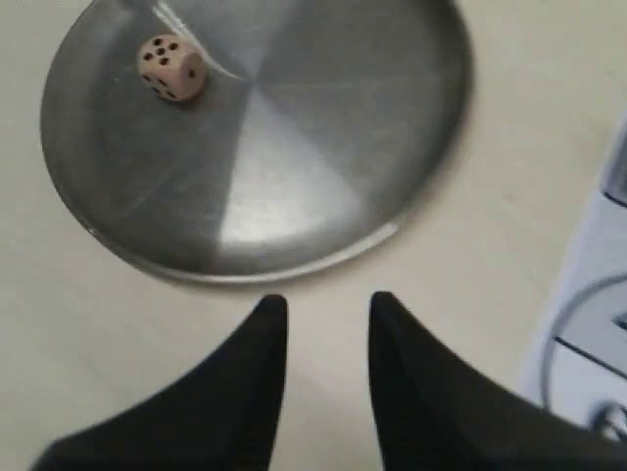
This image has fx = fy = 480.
- width (the die at (171, 66)): 0.043 m
- the die at (171, 66) depth: 0.286 m
